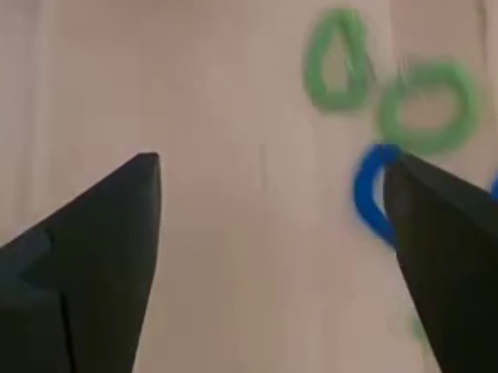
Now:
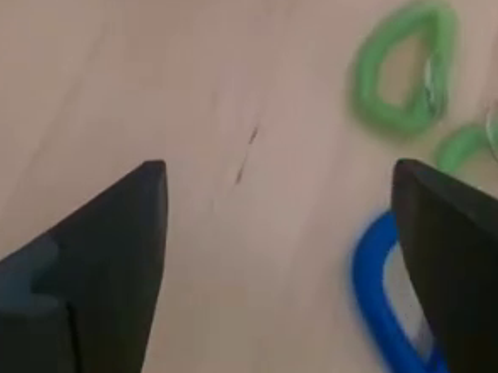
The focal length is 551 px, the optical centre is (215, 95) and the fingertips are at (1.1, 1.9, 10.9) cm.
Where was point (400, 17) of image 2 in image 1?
[322, 29]
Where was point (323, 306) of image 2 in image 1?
[334, 223]
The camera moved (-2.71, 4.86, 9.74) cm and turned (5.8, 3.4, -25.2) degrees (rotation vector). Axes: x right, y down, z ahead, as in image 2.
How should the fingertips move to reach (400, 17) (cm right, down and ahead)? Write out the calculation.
Same point in image 1: (322, 29)
Lens distortion: small
Without the rotation = (322, 29) rotated by (-5.8, -3.4, 25.2) degrees = (295, 128)
Parallax in y = 128 - 17 = 111 px
Pixels from centre = 128 - 95 = 33 px
Depth = (focal length · move down - pixels from centre · move ahead) / parallax = (551 · 4.86 - 33 · 9.74) / 111 = (2677.86 - 321.42) / 111 = 2356.44 / 111 = 21.2 cm
Right of the camera = (x - centre x) · depth / focal length = (400 - 215) · 21.2 / 551 = 7.1 cm
Down from the camera = (y - centre y) · depth / focal length = (17 - 95) · 21.2 / 551 = -3.0 cm
From the fingertips = (right, down, depth) - fingertips = (7.1, -3.0, 21.2) - (1.1, 1.9, 10.9) = (6.0, -4.9, 10.3) cm
Between the fingers? no
